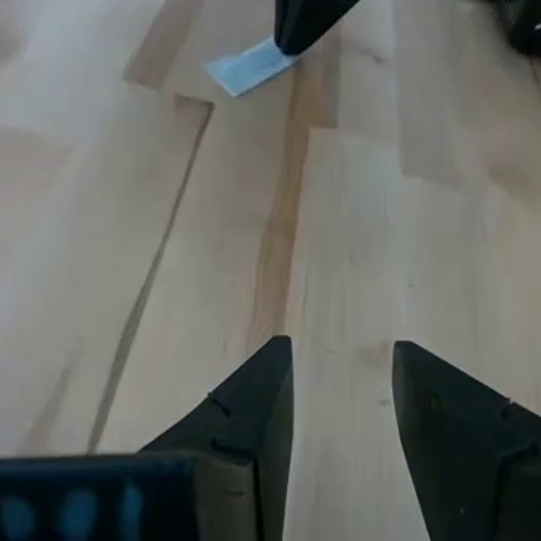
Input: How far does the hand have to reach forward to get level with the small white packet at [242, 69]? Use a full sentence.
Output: Along the gripper's pointing direction, the small white packet at [242, 69] lies ahead of the fingertips by 161 millimetres.
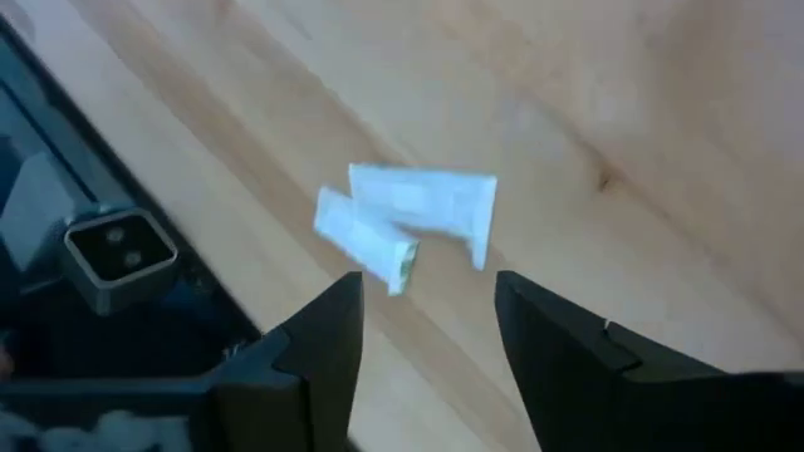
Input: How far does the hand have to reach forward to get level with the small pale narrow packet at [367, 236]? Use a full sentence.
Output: Along the gripper's pointing direction, the small pale narrow packet at [367, 236] lies ahead of the fingertips by 63 millimetres.
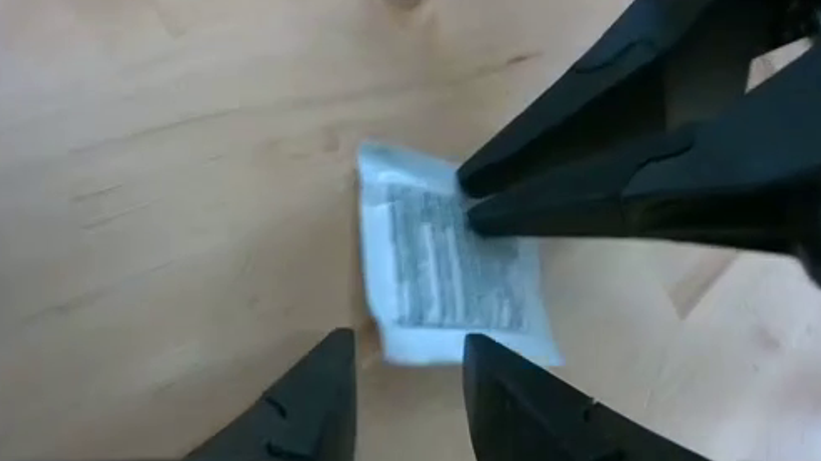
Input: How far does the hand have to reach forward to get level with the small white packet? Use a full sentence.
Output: Along the gripper's pointing direction, the small white packet lies ahead of the fingertips by 29 millimetres.
